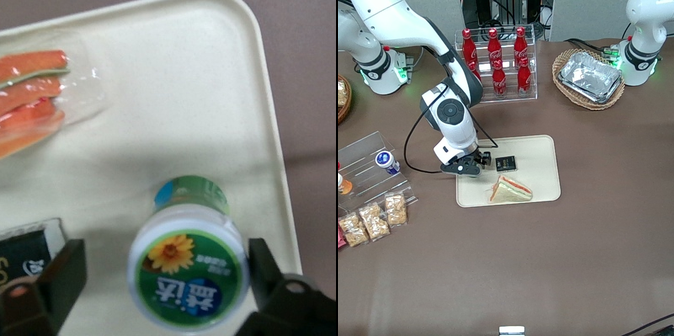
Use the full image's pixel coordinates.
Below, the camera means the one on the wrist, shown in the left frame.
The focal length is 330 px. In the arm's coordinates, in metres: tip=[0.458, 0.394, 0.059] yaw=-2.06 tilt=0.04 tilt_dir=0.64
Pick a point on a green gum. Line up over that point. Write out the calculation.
Green gum: at (188, 274)
Going straight down, the gripper lands at: (169, 245)
Error right in the picture ~ 0.010 m
Error up in the picture ~ -0.005 m
Picture right, in the arm's axes = (cos(yaw), sin(yaw)) = (cos(-2.06), sin(-2.06)) = (-0.470, -0.883)
Picture up, in the arm's axes = (-sin(yaw), cos(yaw)) = (0.883, -0.470)
Move = error right * picture right + error up * picture up = 0.010 * (-0.470, -0.883) + (-0.005) * (0.883, -0.470) = (-0.009, -0.006) m
Goal = tip + move = (0.458, 0.394) + (-0.009, -0.006) = (0.449, 0.388) m
Length of the move = sqrt((-0.009)**2 + (-0.006)**2) = 0.011 m
Lined up before moving (within 0.02 m)? 0.011 < 0.02, so yes
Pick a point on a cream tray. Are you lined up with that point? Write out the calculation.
Cream tray: at (194, 83)
Going straight down, the gripper lands at: (169, 245)
Error right in the picture ~ 0.012 m
Error up in the picture ~ 0.079 m
Picture right, in the arm's axes = (cos(yaw), sin(yaw)) = (cos(-2.06), sin(-2.06)) = (-0.470, -0.883)
Picture up, in the arm's axes = (-sin(yaw), cos(yaw)) = (0.883, -0.470)
Move = error right * picture right + error up * picture up = 0.012 * (-0.470, -0.883) + 0.079 * (0.883, -0.470) = (0.064, -0.048) m
Goal = tip + move = (0.458, 0.394) + (0.064, -0.048) = (0.522, 0.346) m
Length of the move = sqrt(0.064**2 + (-0.048)**2) = 0.080 m
Lined up (within 0.02 m)? 0.080 >= 0.02, so no
